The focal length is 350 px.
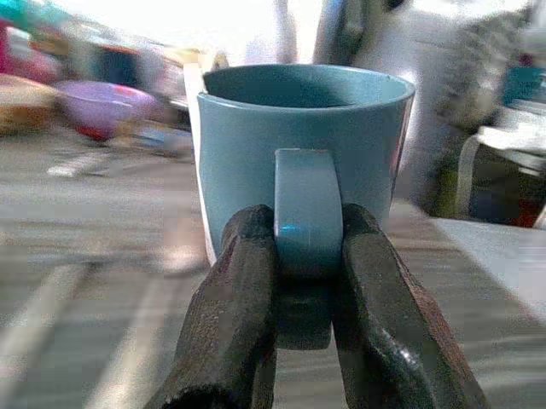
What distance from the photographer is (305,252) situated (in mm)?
73

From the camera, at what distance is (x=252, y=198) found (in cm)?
10.3

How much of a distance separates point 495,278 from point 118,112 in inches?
21.14

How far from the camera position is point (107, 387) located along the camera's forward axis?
0.169 metres

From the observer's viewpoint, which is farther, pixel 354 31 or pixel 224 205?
pixel 354 31

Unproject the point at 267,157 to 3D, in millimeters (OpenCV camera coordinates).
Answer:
(-1, -12, 94)

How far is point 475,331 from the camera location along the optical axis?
0.253m

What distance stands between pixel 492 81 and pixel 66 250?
67.9 centimetres

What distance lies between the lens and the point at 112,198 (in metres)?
0.356

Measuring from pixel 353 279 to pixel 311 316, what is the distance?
0.066ft

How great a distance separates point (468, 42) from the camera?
0.643 m

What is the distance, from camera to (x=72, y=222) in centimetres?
30.0

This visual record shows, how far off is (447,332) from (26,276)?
258 millimetres

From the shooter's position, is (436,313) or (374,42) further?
(374,42)

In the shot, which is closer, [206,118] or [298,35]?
[206,118]

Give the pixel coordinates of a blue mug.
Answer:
(299, 162)

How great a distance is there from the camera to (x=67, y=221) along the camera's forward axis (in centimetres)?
30.2

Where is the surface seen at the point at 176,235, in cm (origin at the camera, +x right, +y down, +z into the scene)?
(-8.2, 2.9, 30.5)
